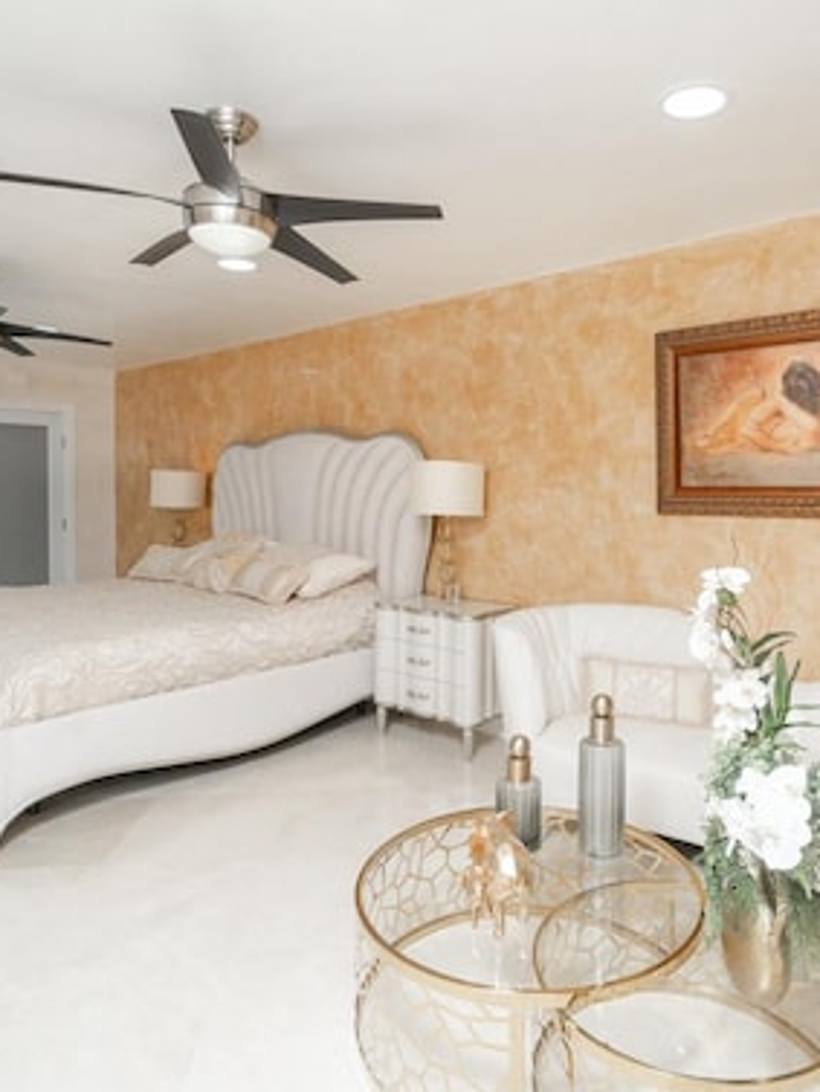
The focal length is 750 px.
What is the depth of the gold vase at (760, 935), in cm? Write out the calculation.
Edge pixels: (760, 879), (764, 1005)
True size ≈ 24.6 cm
Apparent size = sqrt((764 - 760)^2 + (1005 - 879)^2) = 126 px
Distance from the camera = focal length * true size / apparent size = 750 * 24.6 / 126 = 146.4 cm
